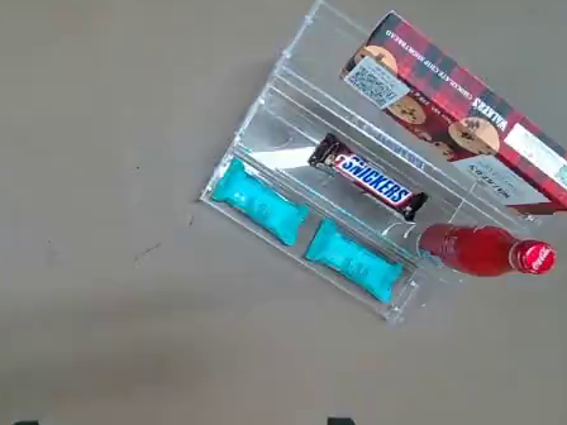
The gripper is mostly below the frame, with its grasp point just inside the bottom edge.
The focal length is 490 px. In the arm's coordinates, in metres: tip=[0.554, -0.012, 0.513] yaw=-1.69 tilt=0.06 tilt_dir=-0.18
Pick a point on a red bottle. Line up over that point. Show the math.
Red bottle: pixel (476, 251)
Spot straight below the gripper: (209, 271)
Error right in the picture ≈ 0.258 m
Error up in the picture ≈ 0.036 m
Picture right, in the arm's axes = (cos(yaw), sin(yaw)) = (cos(-1.69), sin(-1.69)) = (-0.119, -0.993)
Picture up, in the arm's axes = (-sin(yaw), cos(yaw)) = (0.993, -0.119)
Move = error right × picture right + error up × picture up = 0.258 × (-0.119, -0.993) + 0.036 × (0.993, -0.119) = (0.005, -0.260) m
Goal = tip + move = (0.554, -0.012) + (0.005, -0.260) = (0.559, -0.272) m
Length of the move = √(0.005² + (-0.260)²) = 0.260 m
Lined up already (within 0.02 m)? 0.260 ≥ 0.02, so no
